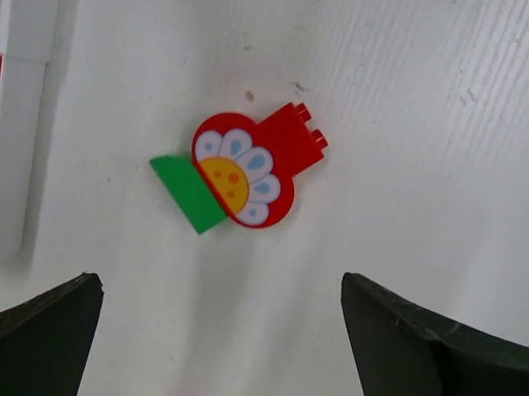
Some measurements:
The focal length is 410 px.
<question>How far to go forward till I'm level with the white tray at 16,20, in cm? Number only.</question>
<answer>12.1</answer>
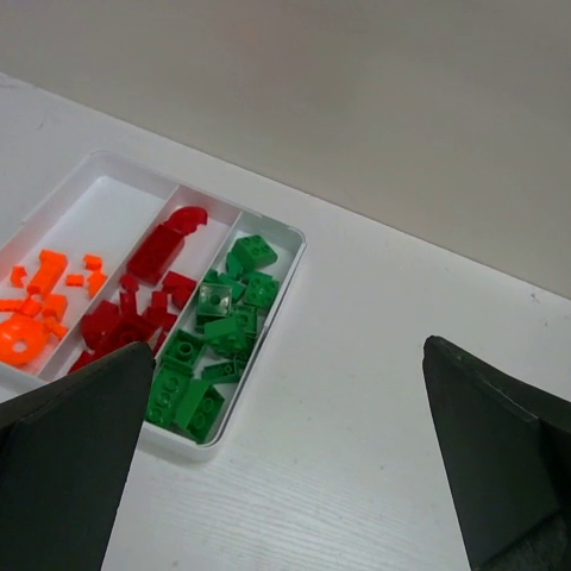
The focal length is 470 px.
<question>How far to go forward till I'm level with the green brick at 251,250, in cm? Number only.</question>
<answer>27.9</answer>
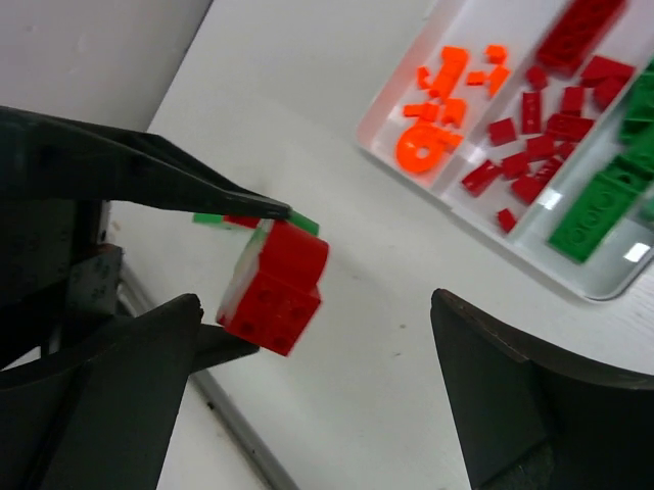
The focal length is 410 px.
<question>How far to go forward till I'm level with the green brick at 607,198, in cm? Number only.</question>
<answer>12.8</answer>
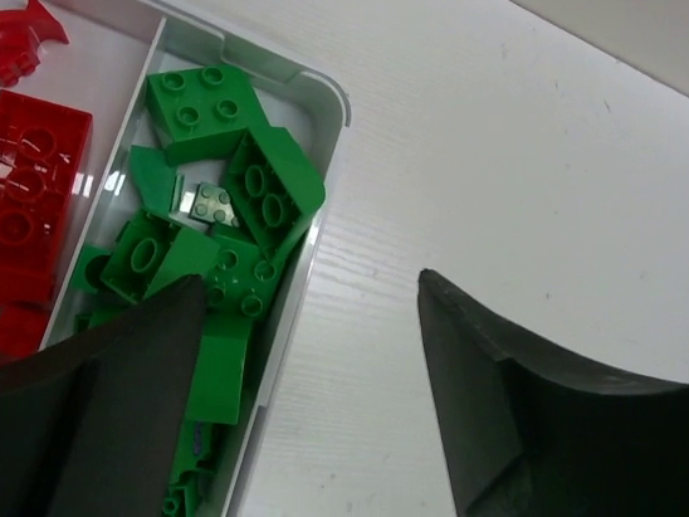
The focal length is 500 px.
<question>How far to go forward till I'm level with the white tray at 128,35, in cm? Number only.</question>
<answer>11.6</answer>
